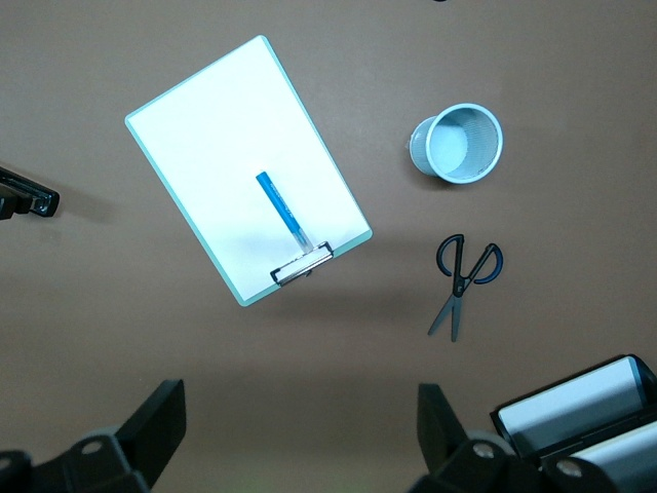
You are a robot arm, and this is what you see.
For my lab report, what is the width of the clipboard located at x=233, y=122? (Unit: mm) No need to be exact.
220 millimetres
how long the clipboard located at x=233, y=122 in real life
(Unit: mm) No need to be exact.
309 millimetres
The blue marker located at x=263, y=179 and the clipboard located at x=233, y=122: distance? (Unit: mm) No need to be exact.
87 millimetres
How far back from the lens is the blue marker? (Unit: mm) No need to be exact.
537 millimetres
